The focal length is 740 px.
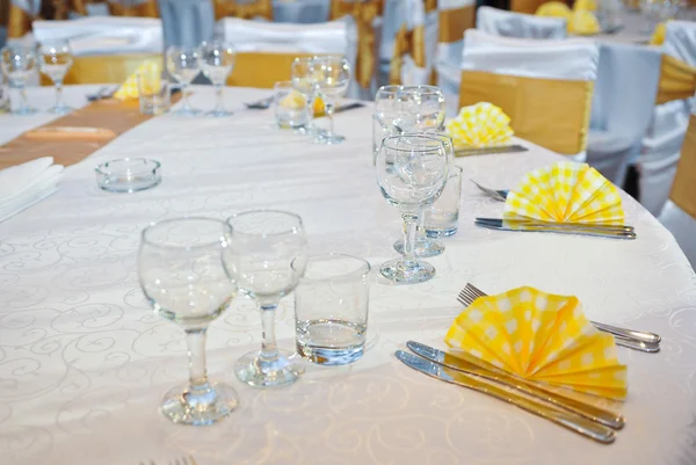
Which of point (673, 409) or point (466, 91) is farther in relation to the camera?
point (466, 91)

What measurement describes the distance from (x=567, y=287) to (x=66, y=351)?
0.60m

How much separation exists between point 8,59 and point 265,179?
89 centimetres

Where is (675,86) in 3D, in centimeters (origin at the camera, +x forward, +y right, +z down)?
(269, 119, -53)

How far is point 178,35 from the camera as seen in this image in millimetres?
3982

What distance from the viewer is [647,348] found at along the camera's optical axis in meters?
0.78

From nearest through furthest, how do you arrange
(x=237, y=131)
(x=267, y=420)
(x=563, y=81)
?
(x=267, y=420)
(x=237, y=131)
(x=563, y=81)

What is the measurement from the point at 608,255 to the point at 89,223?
2.58 feet

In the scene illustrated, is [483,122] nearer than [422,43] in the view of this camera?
Yes

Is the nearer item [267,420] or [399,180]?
[267,420]

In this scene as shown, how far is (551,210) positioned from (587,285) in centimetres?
23

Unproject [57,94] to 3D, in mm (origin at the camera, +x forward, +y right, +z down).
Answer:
(1927, -759, -361)

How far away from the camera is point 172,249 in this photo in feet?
2.07

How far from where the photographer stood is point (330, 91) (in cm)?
159

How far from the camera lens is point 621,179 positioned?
290 centimetres

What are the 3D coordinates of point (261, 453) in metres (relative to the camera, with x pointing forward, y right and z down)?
(0.62, -0.07, 0.19)

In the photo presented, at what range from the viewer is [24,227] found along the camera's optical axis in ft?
3.76

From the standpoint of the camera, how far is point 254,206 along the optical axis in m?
1.25

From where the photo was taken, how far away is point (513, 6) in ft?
14.7

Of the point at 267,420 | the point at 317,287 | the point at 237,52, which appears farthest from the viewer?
the point at 237,52

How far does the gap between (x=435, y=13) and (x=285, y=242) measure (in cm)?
381

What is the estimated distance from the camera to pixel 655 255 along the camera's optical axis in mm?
1030

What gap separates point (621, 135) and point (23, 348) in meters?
2.51
